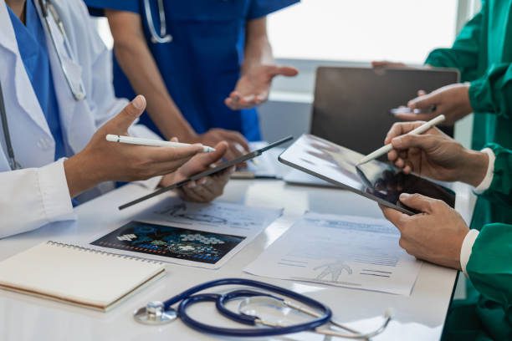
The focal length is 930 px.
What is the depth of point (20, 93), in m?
1.47
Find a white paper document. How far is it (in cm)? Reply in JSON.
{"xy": [188, 233], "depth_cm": 139.4}
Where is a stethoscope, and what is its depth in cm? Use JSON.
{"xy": [249, 311], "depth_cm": 112.5}
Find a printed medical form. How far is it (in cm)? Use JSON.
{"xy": [341, 255], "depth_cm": 131.2}
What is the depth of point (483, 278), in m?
1.20
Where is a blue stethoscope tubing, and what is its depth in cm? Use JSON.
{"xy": [243, 318], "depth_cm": 108.0}
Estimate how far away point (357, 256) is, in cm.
131.2
